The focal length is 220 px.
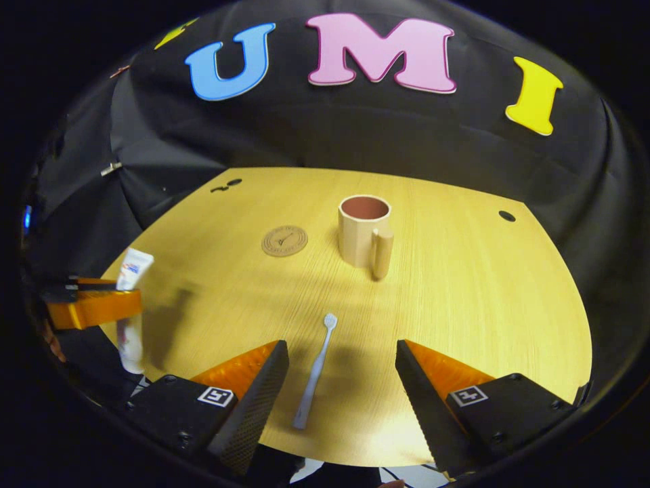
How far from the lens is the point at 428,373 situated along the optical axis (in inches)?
3.39

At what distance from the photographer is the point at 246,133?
23.65 inches

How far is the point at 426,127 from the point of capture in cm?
43.2

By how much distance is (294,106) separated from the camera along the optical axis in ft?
1.598

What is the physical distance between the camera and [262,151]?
65.7 cm

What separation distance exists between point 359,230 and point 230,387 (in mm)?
257

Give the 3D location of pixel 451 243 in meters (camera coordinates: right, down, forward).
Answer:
(0.239, -0.002, 0.363)

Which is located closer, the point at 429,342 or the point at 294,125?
the point at 429,342

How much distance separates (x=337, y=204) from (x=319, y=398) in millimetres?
440

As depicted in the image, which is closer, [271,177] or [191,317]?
[191,317]

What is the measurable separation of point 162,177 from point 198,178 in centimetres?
18.1

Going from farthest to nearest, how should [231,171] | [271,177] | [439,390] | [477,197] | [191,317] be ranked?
[231,171] > [271,177] > [477,197] > [191,317] > [439,390]

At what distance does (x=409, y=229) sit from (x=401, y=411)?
357 millimetres

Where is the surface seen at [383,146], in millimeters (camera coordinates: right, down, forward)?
(156, -306, 529)

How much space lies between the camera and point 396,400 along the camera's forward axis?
170 millimetres

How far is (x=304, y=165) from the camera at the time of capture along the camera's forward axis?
0.674 metres

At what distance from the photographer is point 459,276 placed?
30.0 cm

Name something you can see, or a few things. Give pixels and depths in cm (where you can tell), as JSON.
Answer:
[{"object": "white toothbrush", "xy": [315, 369], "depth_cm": 21.4}, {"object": "beige cup", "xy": [364, 230], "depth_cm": 29.1}, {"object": "round brown coaster", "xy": [284, 240], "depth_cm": 41.2}, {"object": "desktop", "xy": [347, 454]}]
